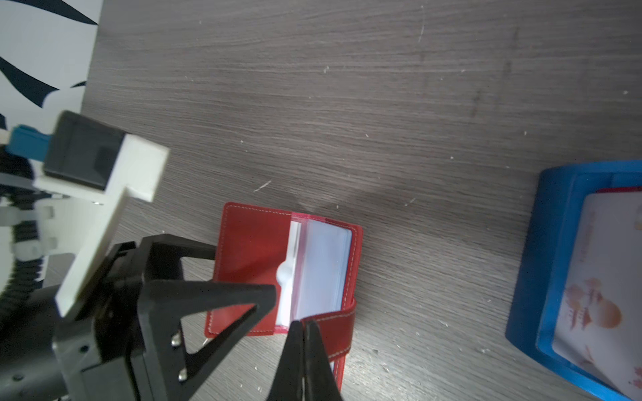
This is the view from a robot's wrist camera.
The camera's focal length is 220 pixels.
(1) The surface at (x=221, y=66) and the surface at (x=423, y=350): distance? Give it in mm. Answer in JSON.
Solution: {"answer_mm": 338}
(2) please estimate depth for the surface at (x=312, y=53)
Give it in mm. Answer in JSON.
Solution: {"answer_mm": 223}
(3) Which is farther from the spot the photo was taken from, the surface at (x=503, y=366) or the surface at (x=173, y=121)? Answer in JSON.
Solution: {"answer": "surface at (x=173, y=121)"}
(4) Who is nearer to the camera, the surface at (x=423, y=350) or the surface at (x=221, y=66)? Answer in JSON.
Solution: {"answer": "surface at (x=423, y=350)"}
